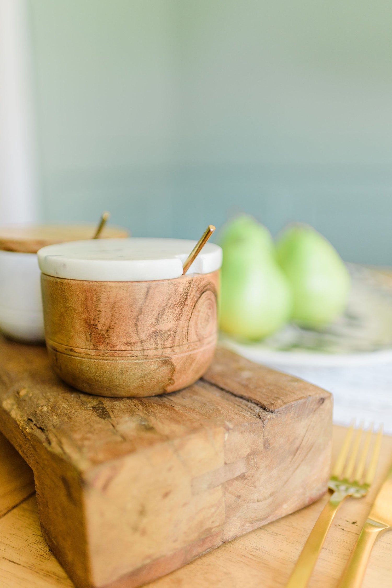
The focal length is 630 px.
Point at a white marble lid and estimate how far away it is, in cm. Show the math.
Position in the image: (127, 258)
Edge pixels: (39, 260), (220, 257)
Apparent span = sqrt((220 - 39)**2 + (260 - 257)**2) = 181 px
Actual span ~ 8.5 cm
Depth = focal length * actual span / apparent span = 630 * 8.5 / 181 = 29.6 cm
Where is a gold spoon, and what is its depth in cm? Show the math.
Position in the image: (197, 248)
Edge pixels: (182, 274), (213, 224)
Apparent span = sqrt((213 - 182)**2 + (274 - 224)**2) = 59 px
Actual span ~ 2.7 cm
Depth = focal length * actual span / apparent span = 630 * 2.7 / 59 = 28.8 cm
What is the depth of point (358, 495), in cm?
32.6
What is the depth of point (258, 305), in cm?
54.5
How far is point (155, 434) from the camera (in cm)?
27.0
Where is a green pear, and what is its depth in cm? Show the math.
Position in the image: (251, 282)
Edge pixels: (243, 215), (258, 339)
Apparent span = sqrt((258 - 243)**2 + (339 - 215)**2) = 125 px
Actual span ~ 11.1 cm
Depth = focal length * actual span / apparent span = 630 * 11.1 / 125 = 55.9 cm
